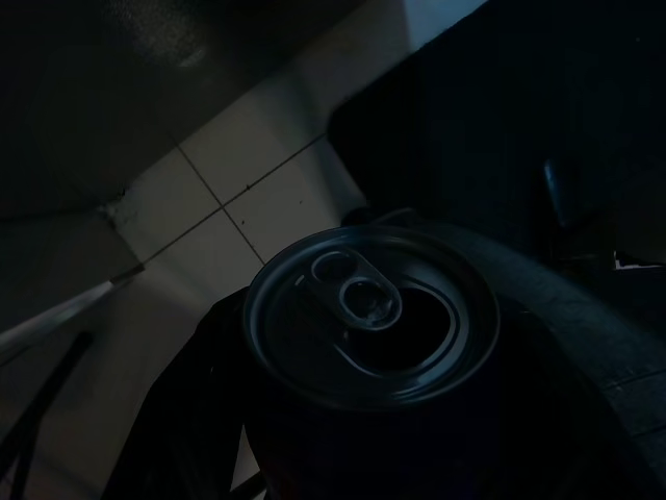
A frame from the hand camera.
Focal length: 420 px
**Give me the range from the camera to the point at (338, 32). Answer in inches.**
Depth: 21.1 in.

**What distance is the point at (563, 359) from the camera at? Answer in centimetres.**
6.8 cm or so.

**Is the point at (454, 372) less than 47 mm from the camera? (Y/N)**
N

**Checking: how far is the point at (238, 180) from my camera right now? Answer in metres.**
It's 0.590 m away.

